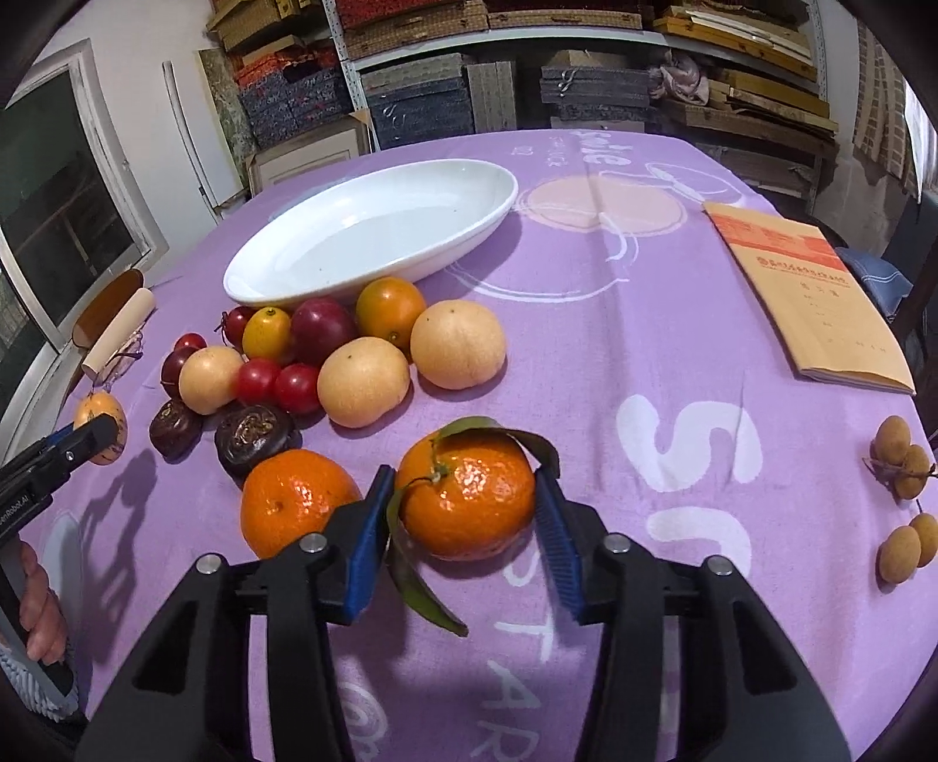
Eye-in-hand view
the leafy tangerine at (x=468, y=499) physical width	0.038 m
the empty white dish at (x=376, y=235) z distance from camera	0.292 m
